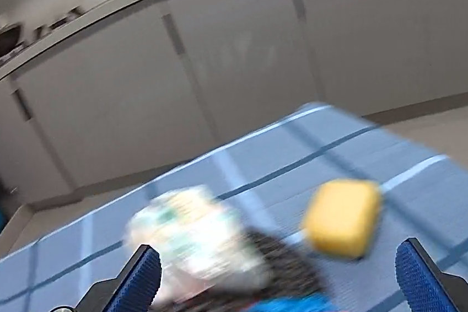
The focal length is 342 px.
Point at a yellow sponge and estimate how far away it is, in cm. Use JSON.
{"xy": [343, 215], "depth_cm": 27.1}
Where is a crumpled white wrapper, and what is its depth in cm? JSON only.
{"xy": [196, 235], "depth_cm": 22.8}
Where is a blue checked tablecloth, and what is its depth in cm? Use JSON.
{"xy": [417, 190], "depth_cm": 30.3}
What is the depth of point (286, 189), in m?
0.36
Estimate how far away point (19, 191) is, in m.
1.48
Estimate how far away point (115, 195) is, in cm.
143.7
